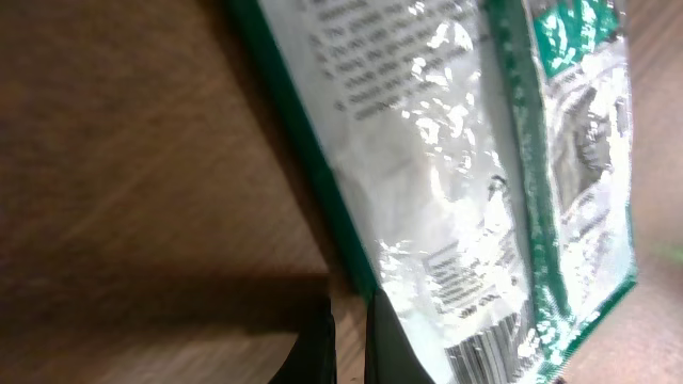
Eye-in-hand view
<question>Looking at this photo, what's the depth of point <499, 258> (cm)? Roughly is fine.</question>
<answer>around 11 cm</answer>
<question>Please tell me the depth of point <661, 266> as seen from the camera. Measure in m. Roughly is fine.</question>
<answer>around 0.21 m</answer>
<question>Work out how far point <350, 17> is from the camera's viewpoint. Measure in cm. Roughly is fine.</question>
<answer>around 7 cm</answer>
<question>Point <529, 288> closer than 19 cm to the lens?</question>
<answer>yes</answer>
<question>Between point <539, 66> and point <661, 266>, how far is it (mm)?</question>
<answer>around 193 mm</answer>
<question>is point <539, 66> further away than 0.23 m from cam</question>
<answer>no</answer>
